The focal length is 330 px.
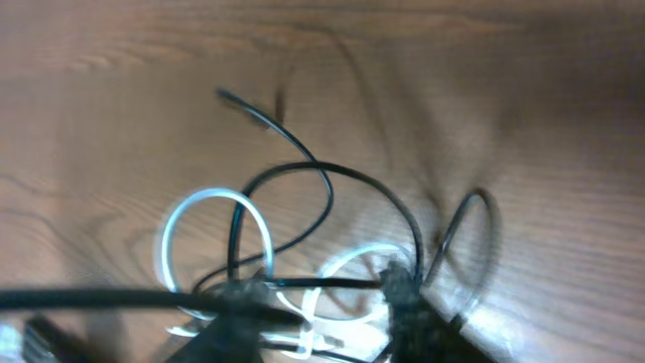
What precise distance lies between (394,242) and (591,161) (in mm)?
115

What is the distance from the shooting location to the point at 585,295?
0.545 feet

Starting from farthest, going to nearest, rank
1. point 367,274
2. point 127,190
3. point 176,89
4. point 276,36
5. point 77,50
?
point 77,50
point 127,190
point 176,89
point 276,36
point 367,274

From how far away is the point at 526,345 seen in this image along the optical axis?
0.179m

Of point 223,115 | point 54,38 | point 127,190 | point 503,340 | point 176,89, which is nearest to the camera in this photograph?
point 503,340

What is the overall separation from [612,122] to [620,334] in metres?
0.104

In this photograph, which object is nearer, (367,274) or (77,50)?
(367,274)

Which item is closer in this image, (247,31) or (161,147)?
(247,31)

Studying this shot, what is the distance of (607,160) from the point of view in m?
0.162

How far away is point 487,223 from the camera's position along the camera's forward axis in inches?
7.47

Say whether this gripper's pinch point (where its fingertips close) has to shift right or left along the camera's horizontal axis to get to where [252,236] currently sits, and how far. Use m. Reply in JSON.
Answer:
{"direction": "left", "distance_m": 0.058}

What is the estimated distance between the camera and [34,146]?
0.525 m

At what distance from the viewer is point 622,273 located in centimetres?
15.9

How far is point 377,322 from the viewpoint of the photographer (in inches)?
8.79

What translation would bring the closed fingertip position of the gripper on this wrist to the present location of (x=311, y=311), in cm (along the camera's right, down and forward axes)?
(-0.6, 6.5, 15.5)

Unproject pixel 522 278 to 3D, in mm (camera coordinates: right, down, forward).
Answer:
(113, 55, 180)

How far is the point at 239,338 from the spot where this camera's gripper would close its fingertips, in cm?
3.9

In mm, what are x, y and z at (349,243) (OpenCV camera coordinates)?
(21, 45, 235)

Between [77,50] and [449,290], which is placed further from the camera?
[77,50]

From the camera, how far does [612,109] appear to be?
6.37 inches

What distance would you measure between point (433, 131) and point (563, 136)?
2.65 inches

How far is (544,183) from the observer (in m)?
0.176

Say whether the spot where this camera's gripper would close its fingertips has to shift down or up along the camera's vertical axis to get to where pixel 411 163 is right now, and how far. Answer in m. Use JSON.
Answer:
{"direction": "up", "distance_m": 0.045}

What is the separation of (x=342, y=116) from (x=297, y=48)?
7.1cm

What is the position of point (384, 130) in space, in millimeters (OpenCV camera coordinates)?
(44, -34, 223)

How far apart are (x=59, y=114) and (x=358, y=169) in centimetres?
49.1
